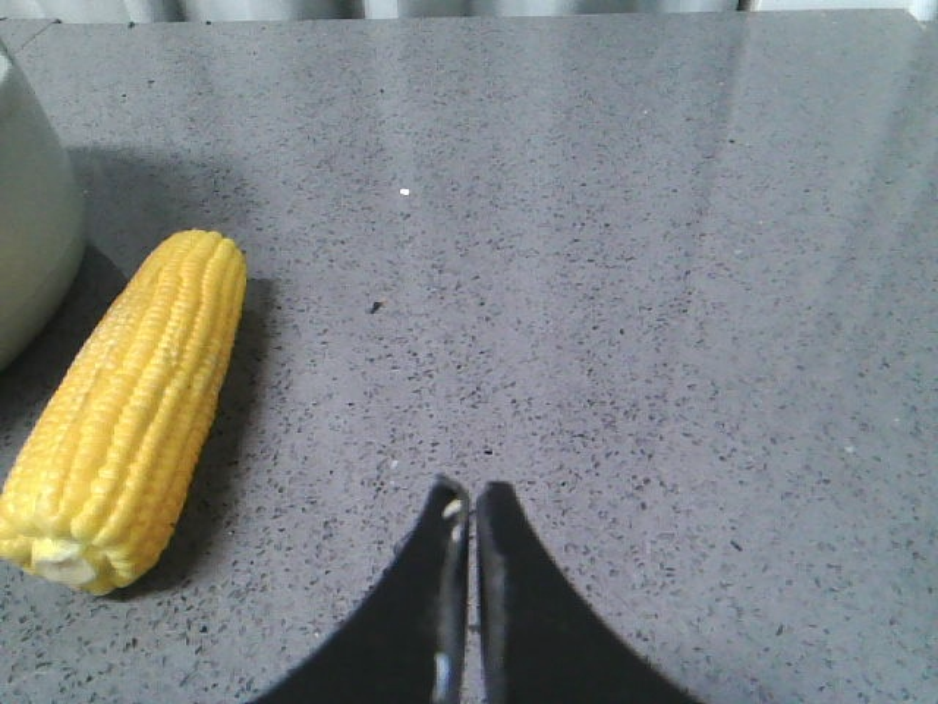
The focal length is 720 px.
<question>How far are the pincers' tips from the corn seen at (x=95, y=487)?</question>
<answer>about 0.148m</answer>
